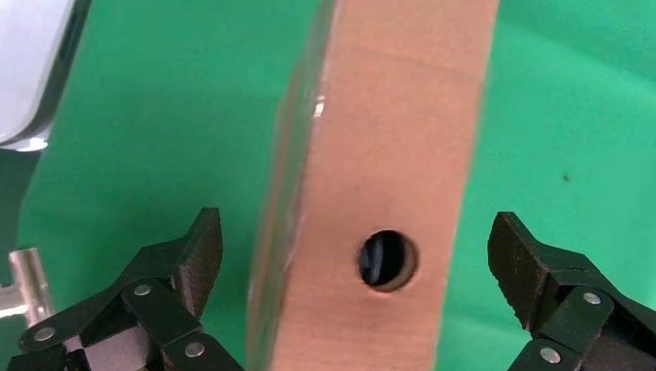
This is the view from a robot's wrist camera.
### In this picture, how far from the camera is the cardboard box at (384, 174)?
Approximately 13.1 centimeters

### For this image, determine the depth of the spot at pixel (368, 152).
Approximately 13.1 centimeters

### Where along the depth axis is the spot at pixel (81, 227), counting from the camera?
Approximately 36.1 centimeters

